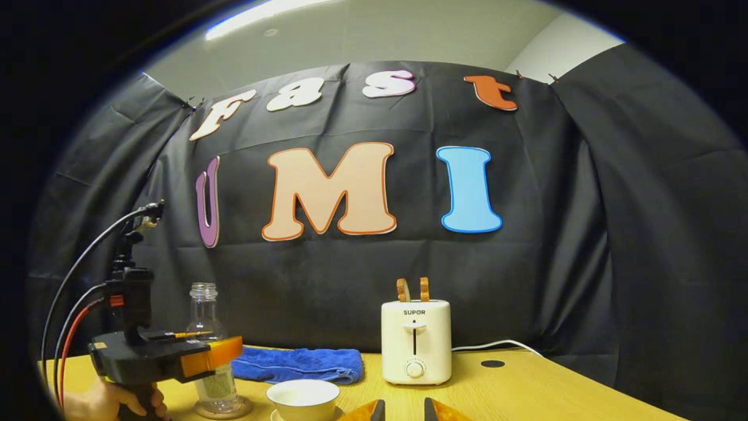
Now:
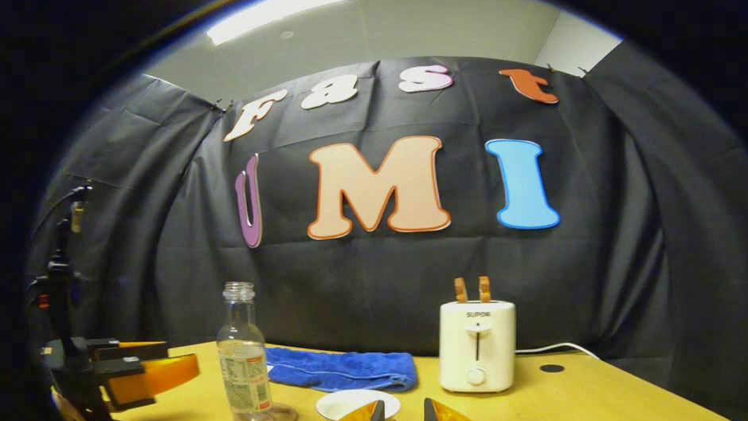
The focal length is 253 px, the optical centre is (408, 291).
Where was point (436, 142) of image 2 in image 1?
[388, 148]
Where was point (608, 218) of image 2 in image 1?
[552, 222]
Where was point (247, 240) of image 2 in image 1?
[204, 240]
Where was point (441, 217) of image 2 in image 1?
[388, 221]
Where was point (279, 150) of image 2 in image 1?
[240, 151]
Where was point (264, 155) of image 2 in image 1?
[226, 156]
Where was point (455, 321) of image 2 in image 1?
[393, 319]
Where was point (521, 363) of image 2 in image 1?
[462, 358]
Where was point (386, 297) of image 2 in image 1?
[335, 297]
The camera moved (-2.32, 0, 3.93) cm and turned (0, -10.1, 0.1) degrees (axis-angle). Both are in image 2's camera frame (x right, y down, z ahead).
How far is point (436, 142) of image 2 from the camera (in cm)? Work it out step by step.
Match in image 1: (388, 148)
Lens distortion: too large to triangulate
Depth by eye ~ 60.2 cm
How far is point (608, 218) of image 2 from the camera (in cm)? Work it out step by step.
Match in image 1: (552, 222)
Lens distortion: too large to triangulate
Depth by eye ~ 51.0 cm
